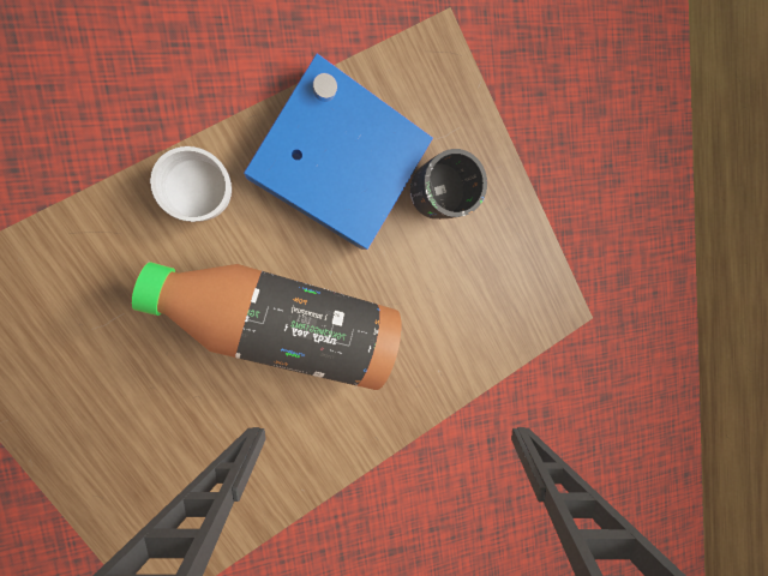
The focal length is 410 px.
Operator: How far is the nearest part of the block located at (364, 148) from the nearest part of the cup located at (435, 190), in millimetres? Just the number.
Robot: 5
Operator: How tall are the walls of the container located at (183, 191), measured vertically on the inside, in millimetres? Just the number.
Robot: 19
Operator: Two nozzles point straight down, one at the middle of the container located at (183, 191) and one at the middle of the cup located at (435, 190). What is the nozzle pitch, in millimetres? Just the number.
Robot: 169
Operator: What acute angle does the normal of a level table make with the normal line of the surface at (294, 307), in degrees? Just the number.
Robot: 31
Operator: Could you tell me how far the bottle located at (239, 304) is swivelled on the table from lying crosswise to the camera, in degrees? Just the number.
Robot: 17
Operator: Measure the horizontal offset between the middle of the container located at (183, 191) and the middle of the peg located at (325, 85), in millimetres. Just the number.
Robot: 103
